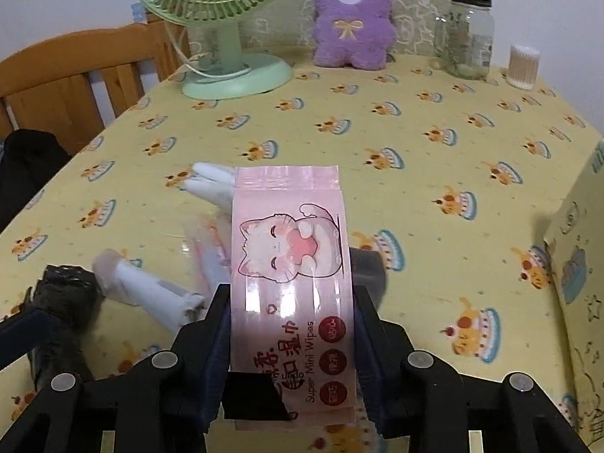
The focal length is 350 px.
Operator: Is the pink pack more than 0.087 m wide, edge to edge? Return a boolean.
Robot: False
